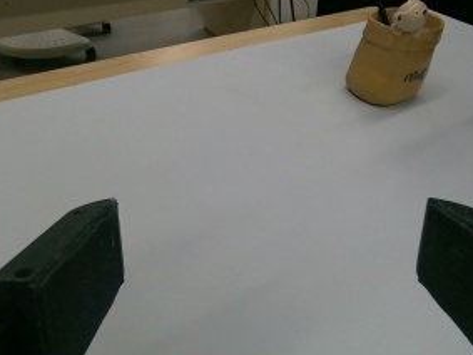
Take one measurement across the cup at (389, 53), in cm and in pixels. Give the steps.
Actual size: about 7.5 cm
Endpoints: (360, 42), (429, 69)
Size in the image = sqrt((429 - 360)^2 + (69 - 42)^2) = 74 px
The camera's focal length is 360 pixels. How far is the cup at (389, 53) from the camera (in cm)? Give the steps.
Distance = focal length * actual size / size in the image = 360 * 7.5 / 74 = 36.5 cm
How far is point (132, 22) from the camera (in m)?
2.14
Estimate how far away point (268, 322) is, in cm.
20.7
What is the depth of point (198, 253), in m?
0.24
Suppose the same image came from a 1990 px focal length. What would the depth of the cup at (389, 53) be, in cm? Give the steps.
Distance = focal length * actual size / size in the image = 1990 * 7.5 / 74 = 201.7 cm
